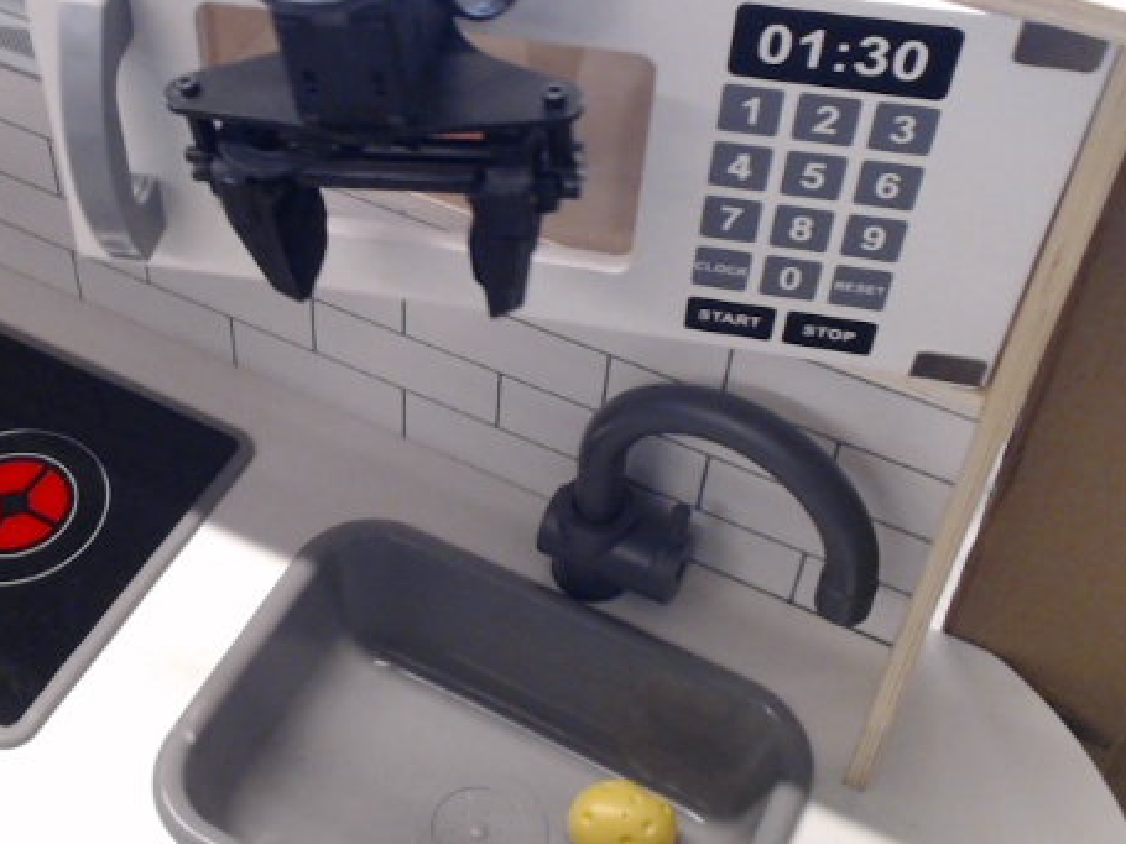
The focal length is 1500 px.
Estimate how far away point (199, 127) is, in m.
0.380
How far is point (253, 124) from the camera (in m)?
0.377
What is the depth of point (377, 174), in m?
0.375
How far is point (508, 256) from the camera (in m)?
0.372
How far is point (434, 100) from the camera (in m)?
0.356
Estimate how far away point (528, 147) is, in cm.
35.6
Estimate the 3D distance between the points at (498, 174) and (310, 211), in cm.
7.1
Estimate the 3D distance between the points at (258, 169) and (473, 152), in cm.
5.4
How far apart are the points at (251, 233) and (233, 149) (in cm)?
2.4
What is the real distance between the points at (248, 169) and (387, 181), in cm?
3.5
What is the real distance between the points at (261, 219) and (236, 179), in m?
0.014
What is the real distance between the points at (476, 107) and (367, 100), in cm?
2.6
